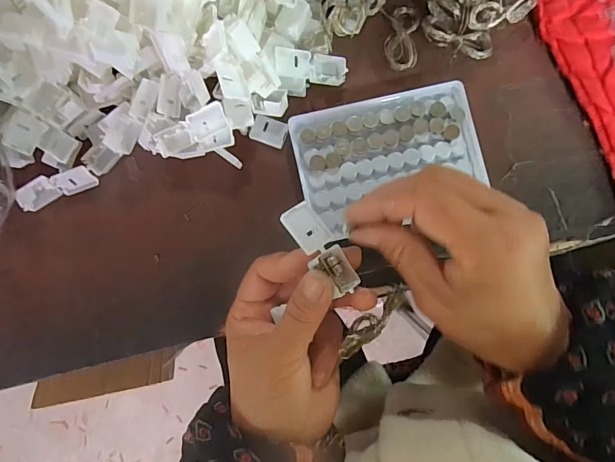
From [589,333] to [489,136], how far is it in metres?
0.168

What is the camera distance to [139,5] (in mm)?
257

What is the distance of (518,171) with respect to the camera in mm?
317

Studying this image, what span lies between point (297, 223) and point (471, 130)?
0.518ft

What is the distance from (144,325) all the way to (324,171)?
0.568ft

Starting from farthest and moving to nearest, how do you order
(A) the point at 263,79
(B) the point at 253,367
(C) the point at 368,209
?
(A) the point at 263,79, (B) the point at 253,367, (C) the point at 368,209

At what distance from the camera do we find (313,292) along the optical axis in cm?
22.2

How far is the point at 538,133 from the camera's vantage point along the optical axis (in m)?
0.319

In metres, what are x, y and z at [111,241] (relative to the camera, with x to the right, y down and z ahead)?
(-0.148, 0.008, 0.315)

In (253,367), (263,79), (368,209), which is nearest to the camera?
(368,209)

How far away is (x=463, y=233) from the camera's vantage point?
0.186 m

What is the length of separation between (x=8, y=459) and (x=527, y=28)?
131.7 centimetres

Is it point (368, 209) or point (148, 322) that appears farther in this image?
point (148, 322)

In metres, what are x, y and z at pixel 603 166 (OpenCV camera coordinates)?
(0.223, -0.048, 0.315)

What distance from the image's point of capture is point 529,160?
0.317m

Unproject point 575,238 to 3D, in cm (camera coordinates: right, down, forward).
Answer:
(20.1, 0.6, 31.3)

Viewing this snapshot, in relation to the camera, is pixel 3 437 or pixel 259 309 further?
pixel 3 437

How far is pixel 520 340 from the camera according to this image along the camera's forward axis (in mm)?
205

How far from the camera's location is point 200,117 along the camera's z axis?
11.41 inches

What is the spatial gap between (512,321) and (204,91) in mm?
243

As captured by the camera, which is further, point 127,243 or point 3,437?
point 3,437

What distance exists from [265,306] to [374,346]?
0.399 meters

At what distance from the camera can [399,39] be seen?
316 mm
